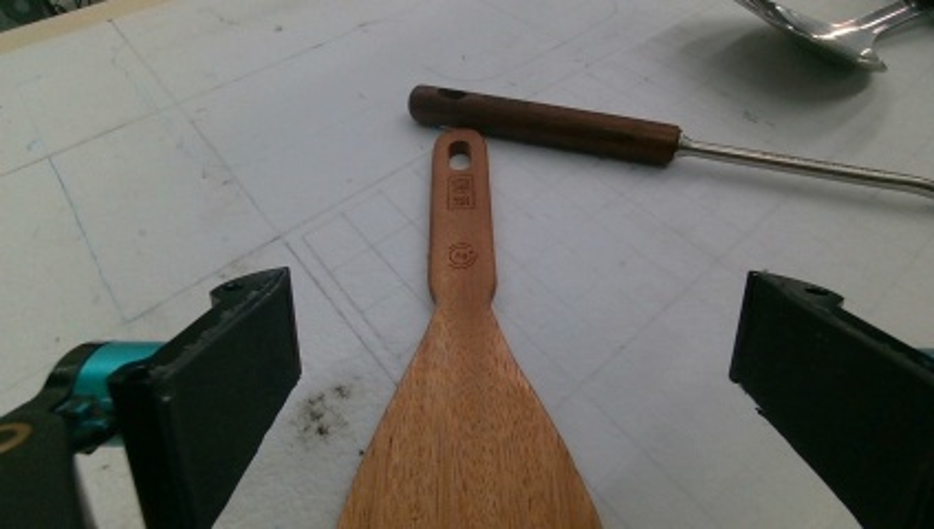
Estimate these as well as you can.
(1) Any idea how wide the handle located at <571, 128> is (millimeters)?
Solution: Around 17 mm across.
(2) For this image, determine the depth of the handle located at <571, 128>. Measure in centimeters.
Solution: The handle located at <571, 128> sits about 22 cm away.
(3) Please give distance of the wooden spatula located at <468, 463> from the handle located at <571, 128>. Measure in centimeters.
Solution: I get 15 cm.
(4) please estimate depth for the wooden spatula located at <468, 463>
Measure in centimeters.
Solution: Estimated at 14 cm.
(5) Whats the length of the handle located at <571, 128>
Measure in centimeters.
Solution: It's about 13 cm long.
